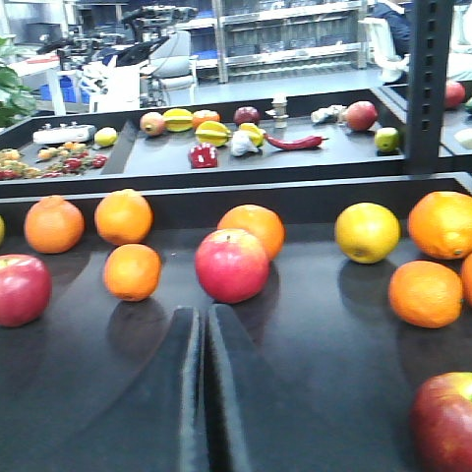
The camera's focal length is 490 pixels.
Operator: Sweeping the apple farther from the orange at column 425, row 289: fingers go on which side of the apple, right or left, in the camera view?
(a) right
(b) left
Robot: a
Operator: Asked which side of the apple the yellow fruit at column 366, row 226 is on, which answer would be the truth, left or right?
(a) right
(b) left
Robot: a
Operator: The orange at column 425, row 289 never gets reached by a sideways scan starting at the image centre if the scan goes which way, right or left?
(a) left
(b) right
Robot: a
